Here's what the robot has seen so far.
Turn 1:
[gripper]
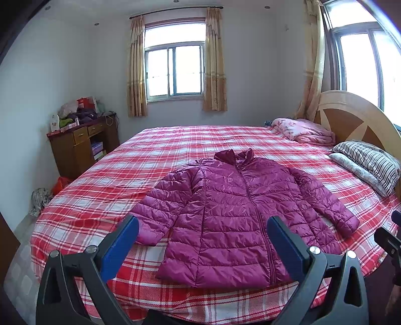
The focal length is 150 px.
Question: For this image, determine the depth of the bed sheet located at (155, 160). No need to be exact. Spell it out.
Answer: seventy-six centimetres

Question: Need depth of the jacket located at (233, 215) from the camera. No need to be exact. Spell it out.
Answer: thirty-eight centimetres

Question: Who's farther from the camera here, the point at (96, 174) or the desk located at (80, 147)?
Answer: the desk located at (80, 147)

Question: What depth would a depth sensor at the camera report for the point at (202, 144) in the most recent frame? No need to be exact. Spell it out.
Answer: ninety-seven centimetres

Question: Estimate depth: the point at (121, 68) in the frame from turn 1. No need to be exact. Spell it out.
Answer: one hundred eighty-two centimetres

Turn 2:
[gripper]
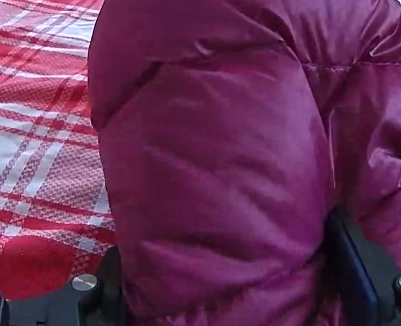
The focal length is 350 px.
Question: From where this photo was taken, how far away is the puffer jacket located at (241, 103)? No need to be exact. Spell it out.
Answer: ten centimetres

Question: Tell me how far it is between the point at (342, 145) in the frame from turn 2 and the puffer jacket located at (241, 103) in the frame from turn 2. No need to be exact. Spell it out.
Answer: five centimetres

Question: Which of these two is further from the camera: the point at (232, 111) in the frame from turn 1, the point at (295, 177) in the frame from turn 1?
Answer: the point at (232, 111) in the frame from turn 1

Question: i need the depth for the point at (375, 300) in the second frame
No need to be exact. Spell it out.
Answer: seven centimetres

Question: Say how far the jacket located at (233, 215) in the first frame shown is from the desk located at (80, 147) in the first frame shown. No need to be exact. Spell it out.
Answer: one hundred ninety-one centimetres

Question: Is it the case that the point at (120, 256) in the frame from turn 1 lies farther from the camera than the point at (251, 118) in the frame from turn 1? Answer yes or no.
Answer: no

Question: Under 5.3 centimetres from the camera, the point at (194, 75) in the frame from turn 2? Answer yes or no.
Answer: no

